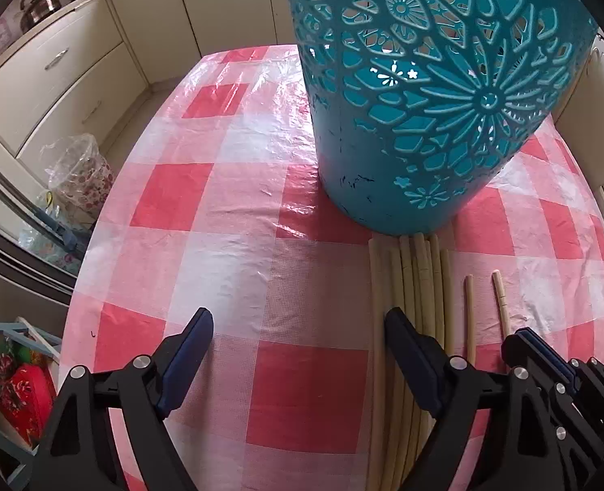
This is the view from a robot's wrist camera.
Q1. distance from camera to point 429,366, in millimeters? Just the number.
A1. 71

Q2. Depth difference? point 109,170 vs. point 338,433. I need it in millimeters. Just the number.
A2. 527

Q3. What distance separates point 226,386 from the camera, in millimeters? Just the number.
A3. 105

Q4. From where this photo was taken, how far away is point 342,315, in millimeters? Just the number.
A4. 119

